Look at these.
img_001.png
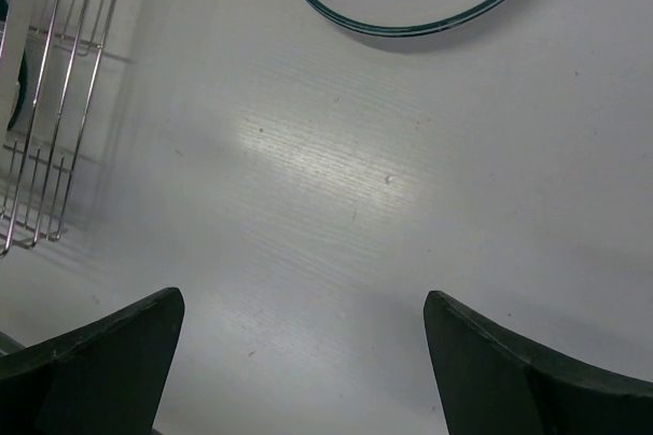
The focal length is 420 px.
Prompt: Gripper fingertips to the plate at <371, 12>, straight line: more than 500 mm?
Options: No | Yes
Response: No

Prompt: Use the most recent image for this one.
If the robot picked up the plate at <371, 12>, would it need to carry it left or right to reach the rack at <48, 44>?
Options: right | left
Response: left

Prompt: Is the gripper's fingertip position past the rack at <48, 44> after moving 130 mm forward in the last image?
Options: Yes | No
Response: No

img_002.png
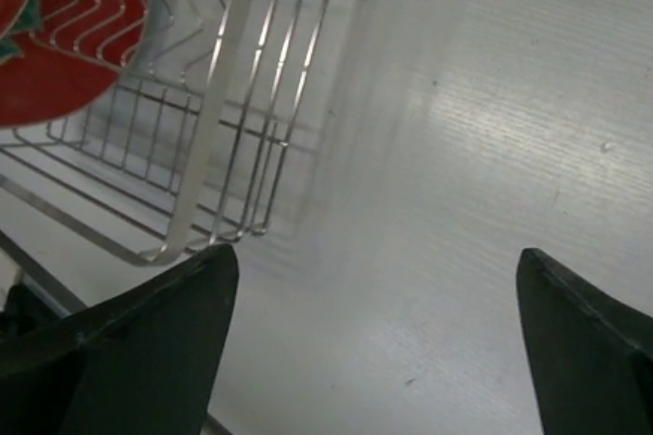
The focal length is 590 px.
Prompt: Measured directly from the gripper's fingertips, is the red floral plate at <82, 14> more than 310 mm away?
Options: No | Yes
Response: Yes

